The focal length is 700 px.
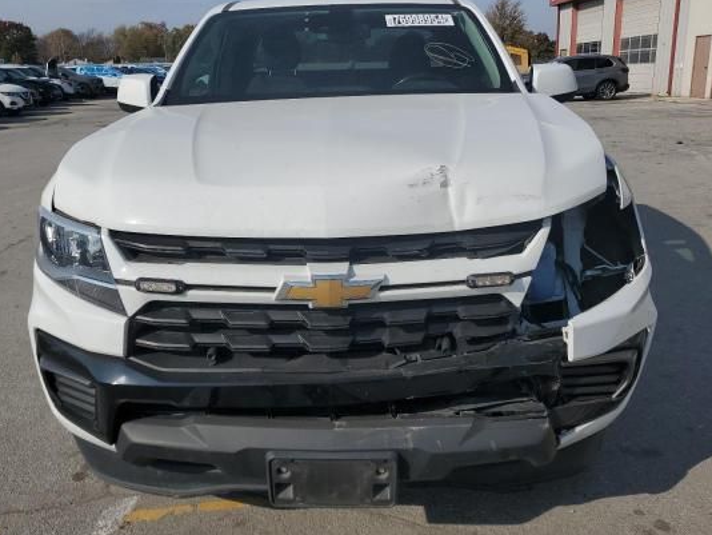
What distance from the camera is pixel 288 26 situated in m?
3.63

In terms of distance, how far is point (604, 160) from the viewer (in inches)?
90.1

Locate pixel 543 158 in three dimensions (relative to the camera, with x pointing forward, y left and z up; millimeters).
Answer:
(2132, -573, 335)

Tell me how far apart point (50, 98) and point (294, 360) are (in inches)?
1199

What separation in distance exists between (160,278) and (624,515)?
183 centimetres

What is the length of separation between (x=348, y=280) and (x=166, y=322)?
532 mm

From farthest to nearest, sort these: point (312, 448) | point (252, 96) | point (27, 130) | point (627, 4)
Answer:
point (627, 4) → point (27, 130) → point (252, 96) → point (312, 448)

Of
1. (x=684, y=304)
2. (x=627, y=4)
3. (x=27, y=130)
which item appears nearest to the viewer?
(x=684, y=304)

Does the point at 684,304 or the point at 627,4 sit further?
the point at 627,4

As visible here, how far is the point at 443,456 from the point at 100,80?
38.0 meters

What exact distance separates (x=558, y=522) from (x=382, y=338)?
1.10m

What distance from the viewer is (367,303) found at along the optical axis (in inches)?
76.5

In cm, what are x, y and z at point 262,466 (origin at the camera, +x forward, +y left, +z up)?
(192, 26, -54)

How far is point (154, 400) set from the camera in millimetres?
1934

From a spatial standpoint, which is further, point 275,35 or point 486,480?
point 275,35

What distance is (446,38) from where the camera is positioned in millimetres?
3602

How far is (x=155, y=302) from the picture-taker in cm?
199

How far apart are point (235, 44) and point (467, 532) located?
2.58 meters

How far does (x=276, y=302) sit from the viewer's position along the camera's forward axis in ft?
6.35

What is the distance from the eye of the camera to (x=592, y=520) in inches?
98.6

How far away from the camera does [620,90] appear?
1035 inches

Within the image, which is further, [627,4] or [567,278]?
[627,4]

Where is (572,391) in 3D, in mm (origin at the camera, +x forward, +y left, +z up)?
(2074, -638, -365)
